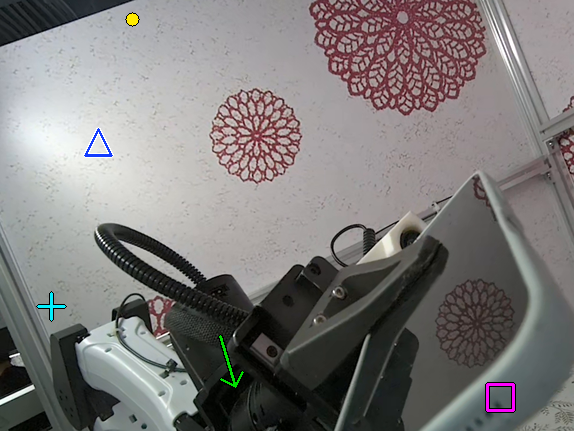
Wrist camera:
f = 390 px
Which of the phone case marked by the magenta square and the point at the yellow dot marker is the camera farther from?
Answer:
point at the yellow dot marker
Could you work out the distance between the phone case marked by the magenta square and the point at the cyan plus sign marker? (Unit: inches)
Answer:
32.9
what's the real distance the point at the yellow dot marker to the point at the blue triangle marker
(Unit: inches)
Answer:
8.6
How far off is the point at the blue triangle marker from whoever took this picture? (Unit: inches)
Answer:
31.0
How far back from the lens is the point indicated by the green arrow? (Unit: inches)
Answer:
10.5
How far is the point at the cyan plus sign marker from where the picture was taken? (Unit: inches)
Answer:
29.8
